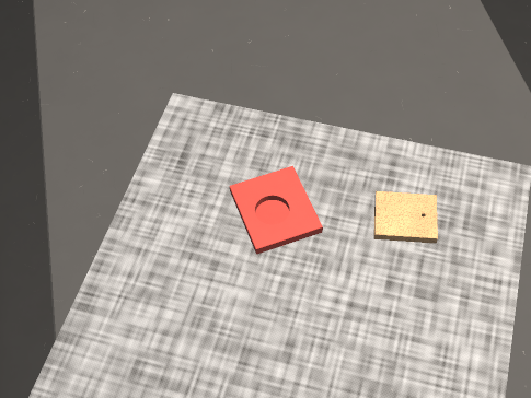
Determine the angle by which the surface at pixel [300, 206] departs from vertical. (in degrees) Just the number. 90
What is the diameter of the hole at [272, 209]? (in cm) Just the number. 3.5
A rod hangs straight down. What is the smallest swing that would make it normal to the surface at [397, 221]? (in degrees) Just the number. 0
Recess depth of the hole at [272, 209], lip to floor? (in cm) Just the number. 0.8
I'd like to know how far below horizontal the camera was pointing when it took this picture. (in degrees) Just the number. 56
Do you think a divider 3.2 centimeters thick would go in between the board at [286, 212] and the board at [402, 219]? yes
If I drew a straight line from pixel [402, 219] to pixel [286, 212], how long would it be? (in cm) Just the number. 11.4
